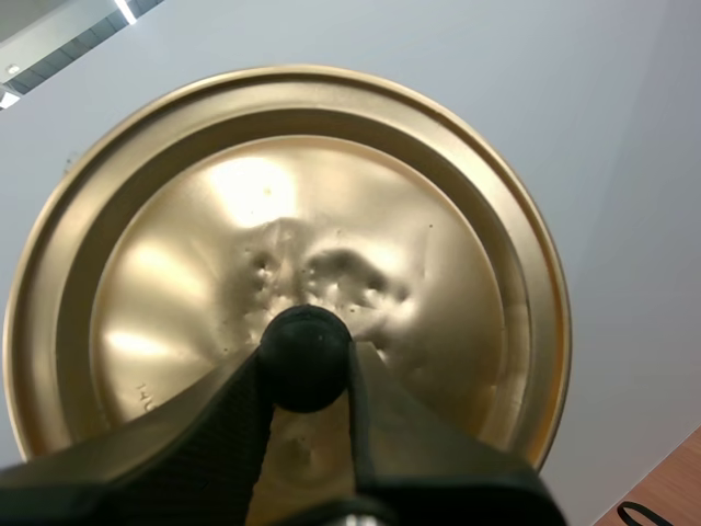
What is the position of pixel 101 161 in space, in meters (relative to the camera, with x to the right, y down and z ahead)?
(-0.094, -0.037, 0.154)

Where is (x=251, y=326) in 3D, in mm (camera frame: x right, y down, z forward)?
(-40, 24, 161)

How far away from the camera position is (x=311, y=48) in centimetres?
43.8

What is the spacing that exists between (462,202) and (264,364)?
9.8 cm

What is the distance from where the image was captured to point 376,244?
0.167 metres

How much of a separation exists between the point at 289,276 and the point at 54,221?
0.086 m

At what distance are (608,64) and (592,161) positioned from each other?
0.105 metres

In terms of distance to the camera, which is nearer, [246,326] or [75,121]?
[246,326]

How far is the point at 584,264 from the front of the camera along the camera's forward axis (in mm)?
496

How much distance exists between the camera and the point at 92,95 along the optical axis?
429mm

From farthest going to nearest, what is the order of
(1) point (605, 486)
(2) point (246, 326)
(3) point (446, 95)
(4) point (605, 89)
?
(1) point (605, 486) > (4) point (605, 89) > (3) point (446, 95) > (2) point (246, 326)

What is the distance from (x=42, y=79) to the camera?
43.2 cm

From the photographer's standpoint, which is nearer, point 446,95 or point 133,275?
point 133,275

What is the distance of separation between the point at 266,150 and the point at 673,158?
1.763 feet

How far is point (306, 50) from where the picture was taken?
438 mm

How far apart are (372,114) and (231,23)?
1.166ft

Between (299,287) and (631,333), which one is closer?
(299,287)

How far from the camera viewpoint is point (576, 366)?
0.523 meters

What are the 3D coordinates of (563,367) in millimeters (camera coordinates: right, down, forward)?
(76, 39, 157)

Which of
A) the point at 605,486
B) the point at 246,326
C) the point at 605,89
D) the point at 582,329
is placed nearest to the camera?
the point at 246,326

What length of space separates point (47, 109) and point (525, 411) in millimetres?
512

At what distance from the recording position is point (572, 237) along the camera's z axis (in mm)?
484

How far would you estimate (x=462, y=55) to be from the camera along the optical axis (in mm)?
424
